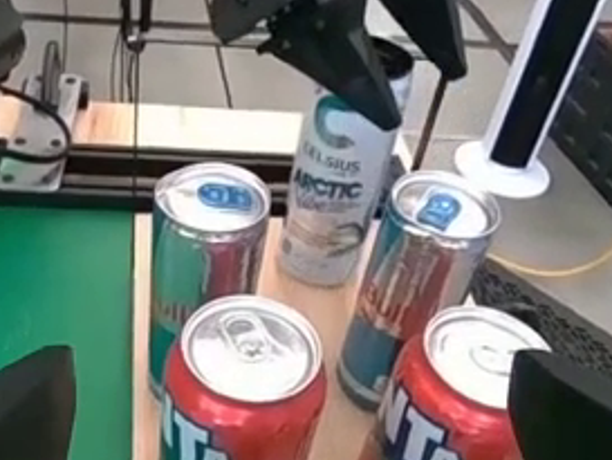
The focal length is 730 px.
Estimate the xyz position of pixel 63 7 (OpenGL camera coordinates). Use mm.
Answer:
(-1005, 920, -2925)

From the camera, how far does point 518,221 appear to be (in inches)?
87.61

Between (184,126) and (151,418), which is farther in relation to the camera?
(184,126)

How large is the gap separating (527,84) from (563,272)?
1.860 ft

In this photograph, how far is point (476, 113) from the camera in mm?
2726

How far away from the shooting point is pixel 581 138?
8.161ft

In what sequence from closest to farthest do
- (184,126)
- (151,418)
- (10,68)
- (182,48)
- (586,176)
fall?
(151,418) < (10,68) < (184,126) < (586,176) < (182,48)

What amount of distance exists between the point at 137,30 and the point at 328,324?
4.028ft

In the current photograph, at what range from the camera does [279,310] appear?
295mm

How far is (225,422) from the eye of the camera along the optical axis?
0.851ft

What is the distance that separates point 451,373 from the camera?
0.933 ft

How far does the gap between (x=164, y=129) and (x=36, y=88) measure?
13.3 centimetres

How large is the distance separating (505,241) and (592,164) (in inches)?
20.19

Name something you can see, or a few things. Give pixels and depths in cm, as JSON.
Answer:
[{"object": "pale can", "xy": [330, 187], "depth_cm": 43.2}]

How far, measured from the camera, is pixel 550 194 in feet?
7.751

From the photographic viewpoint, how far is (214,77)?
104.98 inches

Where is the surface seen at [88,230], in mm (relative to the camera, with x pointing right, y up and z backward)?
(-173, 0, -560)

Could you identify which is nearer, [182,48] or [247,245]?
[247,245]
